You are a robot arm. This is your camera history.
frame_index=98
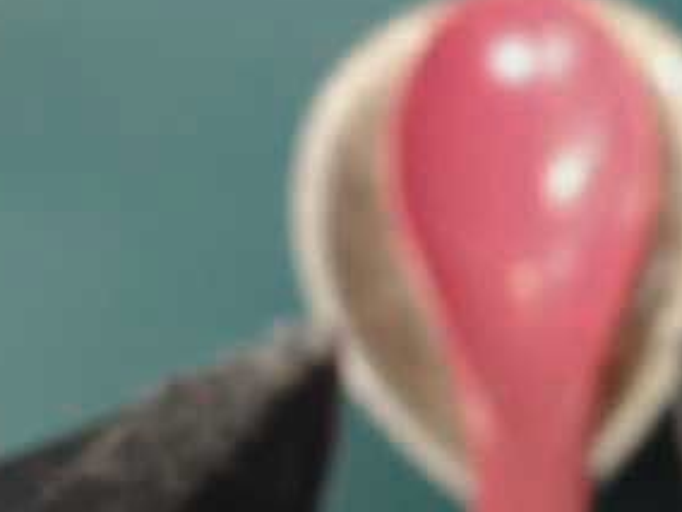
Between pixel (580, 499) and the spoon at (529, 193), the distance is 52 millimetres.
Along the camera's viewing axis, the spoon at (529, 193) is 209 millimetres out.
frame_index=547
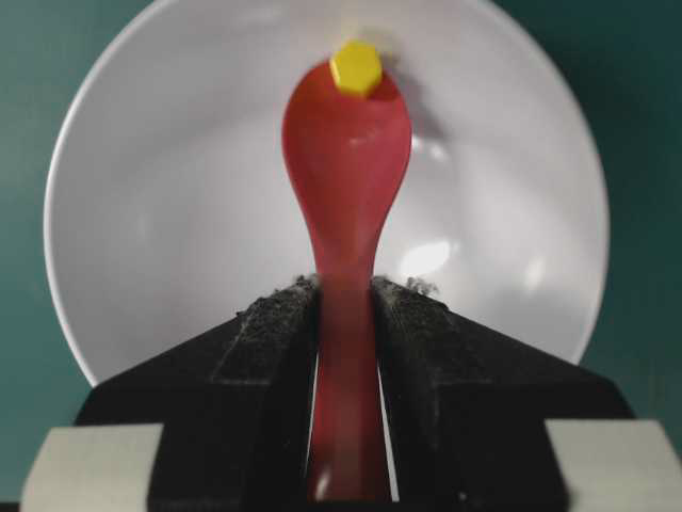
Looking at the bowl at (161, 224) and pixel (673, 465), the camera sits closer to pixel (673, 465).
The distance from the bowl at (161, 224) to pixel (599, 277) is 140 millimetres.
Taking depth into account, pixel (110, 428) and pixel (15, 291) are 231 millimetres apart.
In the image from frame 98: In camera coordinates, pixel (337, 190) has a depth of 219 millimetres.
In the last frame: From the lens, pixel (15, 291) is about 285 millimetres away.
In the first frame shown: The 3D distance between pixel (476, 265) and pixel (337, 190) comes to 26 millimetres.
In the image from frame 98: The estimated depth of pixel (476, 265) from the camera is 204 millimetres.
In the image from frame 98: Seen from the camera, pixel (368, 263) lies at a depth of 216 millimetres.
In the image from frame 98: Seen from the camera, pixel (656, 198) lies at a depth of 209 millimetres.
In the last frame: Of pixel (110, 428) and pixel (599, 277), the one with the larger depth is pixel (599, 277).
